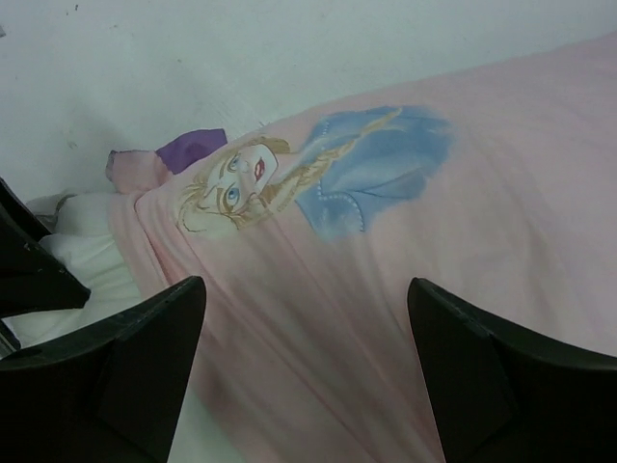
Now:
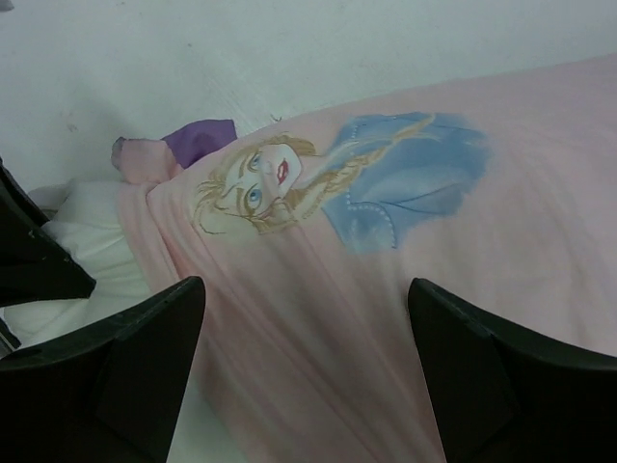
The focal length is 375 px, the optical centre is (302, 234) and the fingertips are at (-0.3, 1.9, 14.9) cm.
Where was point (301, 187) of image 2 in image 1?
[276, 182]
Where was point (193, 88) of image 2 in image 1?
[184, 101]
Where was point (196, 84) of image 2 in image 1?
[187, 97]
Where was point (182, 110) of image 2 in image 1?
[175, 122]
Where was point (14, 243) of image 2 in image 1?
[11, 256]
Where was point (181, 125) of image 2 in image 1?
[174, 137]
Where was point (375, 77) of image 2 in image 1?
[359, 80]
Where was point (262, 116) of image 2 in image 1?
[251, 123]
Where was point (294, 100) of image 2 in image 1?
[281, 107]
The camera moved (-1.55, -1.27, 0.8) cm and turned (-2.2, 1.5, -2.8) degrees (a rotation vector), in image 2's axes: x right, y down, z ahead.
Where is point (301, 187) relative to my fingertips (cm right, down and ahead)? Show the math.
In image 1: (276, 182)
Lens distortion: small
With the camera's turn undone = (276, 182) rotated by (2.2, -1.5, 2.8) degrees = (269, 166)
Disparity in x = 269 − 301 = -32 px
Pixels from centre = 269 − 302 = -33 px
Depth = (focal length × move right − pixels from centre × move ahead) ÷ disparity = (375 × (-1.55) − (-33) × 0.8) ÷ (-32) = (-581.25 − (-26.4)) ÷ (-32) = -554.85 ÷ (-32) = 17.3 cm
Right of the camera = (x − centre x) × depth ÷ focal length = (301 − 302) × 17.3 ÷ 375 = 0.0 cm
Down from the camera = (y − centre y) × depth ÷ focal length = (187 − 234) × 17.3 ÷ 375 = -2.2 cm
From the fingertips = (right, down, depth) − fingertips = (0.0, -2.2, 17.3) − (-0.3, 1.9, 14.9) = (0.3, -4.1, 2.4) cm
Would closing now pinch that exact spot? no
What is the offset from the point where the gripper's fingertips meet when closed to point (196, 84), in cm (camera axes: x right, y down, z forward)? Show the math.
In image 1: (187, 97)
Lens distortion: small
With the camera's turn undone = (187, 97) rotated by (2.2, -1.5, 2.8) degrees = (182, 73)
Disparity in x = 182 − 196 = -14 px
Pixels from centre = 182 − 302 = -120 px
Depth = (focal length × move right − pixels from centre × move ahead) ÷ disparity = (375 × (-1.55) − (-120) × 0.8) ÷ (-14) = (-581.25 − (-96)) ÷ (-14) = -485.25 ÷ (-14) = 34.7 cm
Right of the camera ≈ -9.9 cm
Down from the camera ≈ -14.1 cm
From the fingertips = (right, down, depth) − fingertips = (-9.9, -14.1, 34.7) − (-0.3, 1.9, 14.9) = (-9.6, -16.0, 19.8) cm
Would closing now pinch that exact spot? no
